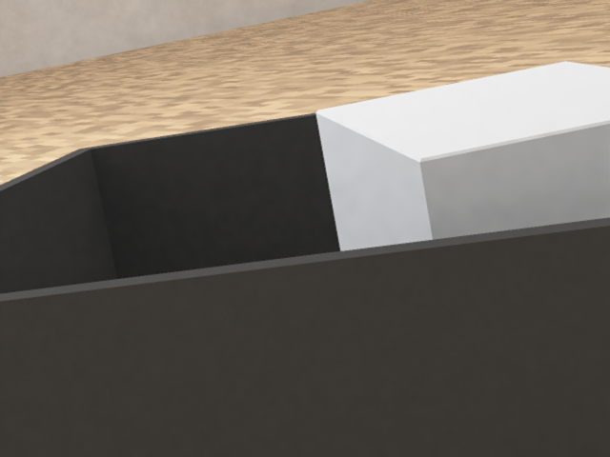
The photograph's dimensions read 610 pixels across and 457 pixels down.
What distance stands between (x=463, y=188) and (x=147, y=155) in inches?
11.58

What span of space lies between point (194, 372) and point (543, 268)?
87mm

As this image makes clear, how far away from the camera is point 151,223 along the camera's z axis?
0.663 metres

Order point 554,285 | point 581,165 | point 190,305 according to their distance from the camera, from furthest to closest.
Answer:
1. point 581,165
2. point 190,305
3. point 554,285

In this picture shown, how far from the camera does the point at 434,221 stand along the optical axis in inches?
15.14

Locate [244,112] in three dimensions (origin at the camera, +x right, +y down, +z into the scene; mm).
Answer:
(-59, -112, 1440)

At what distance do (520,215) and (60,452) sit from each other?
132 millimetres

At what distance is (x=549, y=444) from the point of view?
1.105 ft

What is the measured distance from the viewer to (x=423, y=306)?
0.336 meters

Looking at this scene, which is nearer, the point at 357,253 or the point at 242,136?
the point at 357,253

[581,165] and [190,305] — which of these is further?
[581,165]

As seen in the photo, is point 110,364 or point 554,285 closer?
point 554,285

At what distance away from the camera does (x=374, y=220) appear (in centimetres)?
46.5

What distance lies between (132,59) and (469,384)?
2.458m

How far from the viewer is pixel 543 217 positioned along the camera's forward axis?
1.277ft

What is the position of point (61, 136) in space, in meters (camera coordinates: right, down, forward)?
(-0.252, -0.095, 1.535)

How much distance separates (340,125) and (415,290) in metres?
0.162

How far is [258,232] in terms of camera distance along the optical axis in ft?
2.139

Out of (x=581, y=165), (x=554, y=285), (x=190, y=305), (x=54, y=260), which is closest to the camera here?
(x=554, y=285)

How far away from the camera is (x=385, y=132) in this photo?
1.454 feet

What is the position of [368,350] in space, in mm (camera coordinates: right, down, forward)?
(15, 28, 342)

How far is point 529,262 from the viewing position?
1.078 ft

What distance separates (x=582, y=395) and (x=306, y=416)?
0.064 metres
